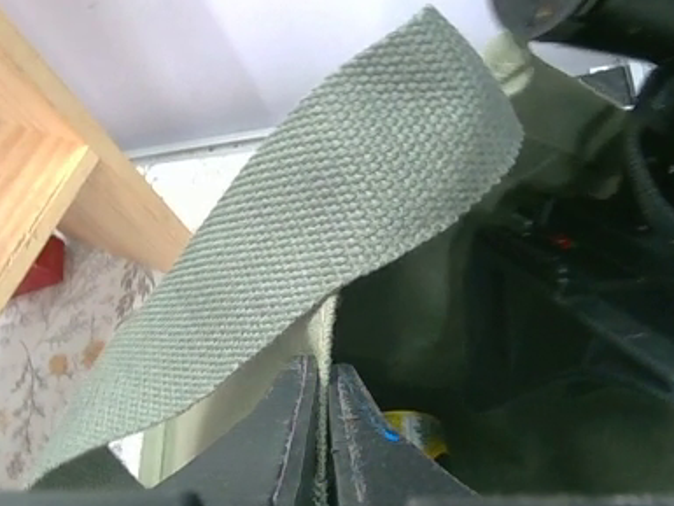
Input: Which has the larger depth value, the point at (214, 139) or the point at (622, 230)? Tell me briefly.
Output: The more distant is the point at (214, 139).
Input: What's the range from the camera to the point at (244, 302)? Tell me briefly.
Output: Roughly 145 millimeters from the viewpoint.
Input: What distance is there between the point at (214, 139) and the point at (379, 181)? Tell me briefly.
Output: Close to 608 millimeters.
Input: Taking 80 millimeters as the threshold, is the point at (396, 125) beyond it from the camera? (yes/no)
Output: yes
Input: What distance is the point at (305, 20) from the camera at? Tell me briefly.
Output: That's 606 millimeters.
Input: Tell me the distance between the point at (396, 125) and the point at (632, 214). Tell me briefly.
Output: I get 125 millimeters.
